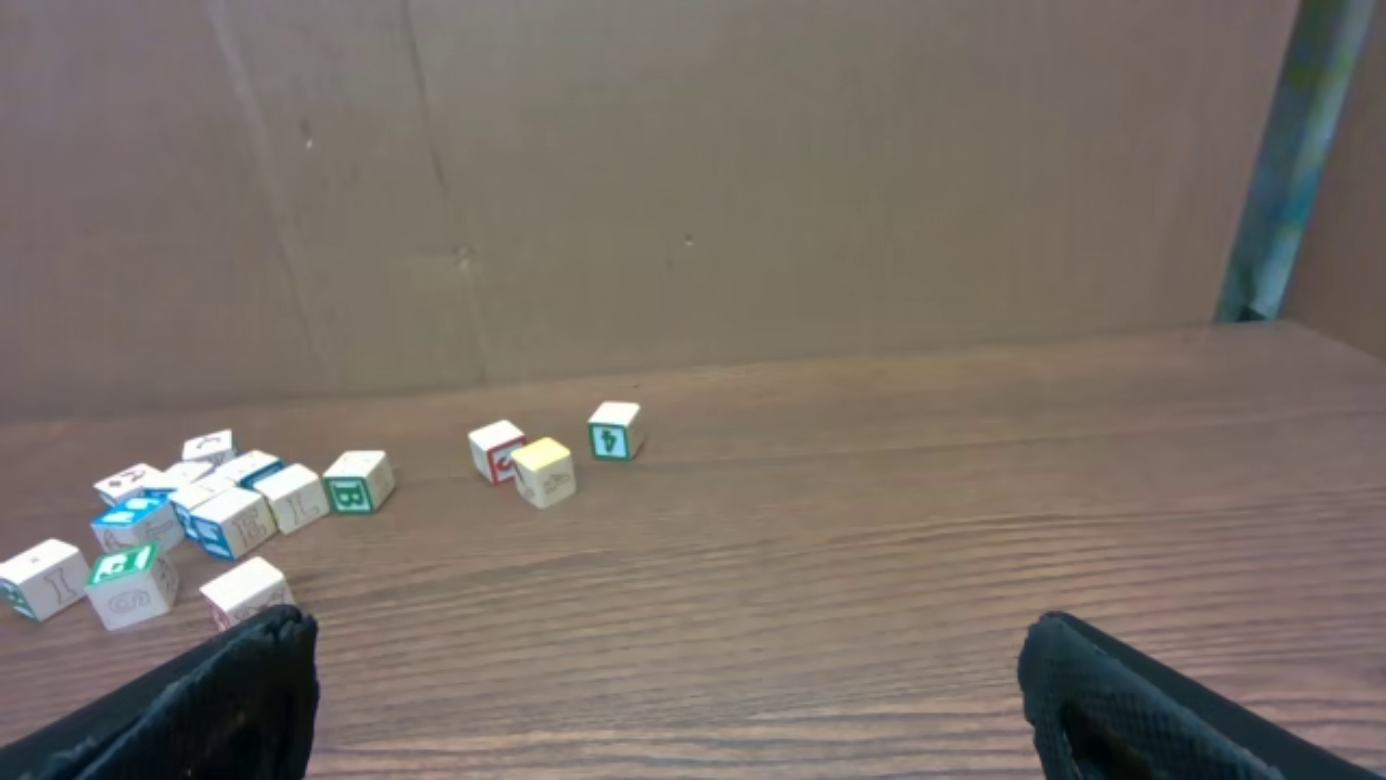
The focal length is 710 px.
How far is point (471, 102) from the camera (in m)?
0.537
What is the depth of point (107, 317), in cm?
61.0
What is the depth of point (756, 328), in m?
0.627
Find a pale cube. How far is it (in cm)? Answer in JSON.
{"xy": [546, 479], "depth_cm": 44.9}
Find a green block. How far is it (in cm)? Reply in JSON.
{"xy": [349, 490], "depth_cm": 45.9}
